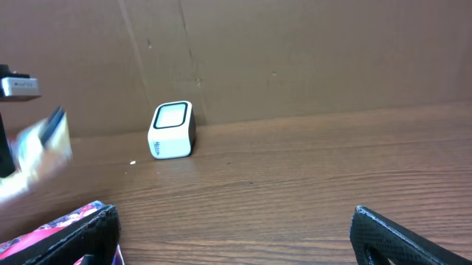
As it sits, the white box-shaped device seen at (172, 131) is 88 mm tall.
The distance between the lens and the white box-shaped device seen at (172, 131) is 503 mm.
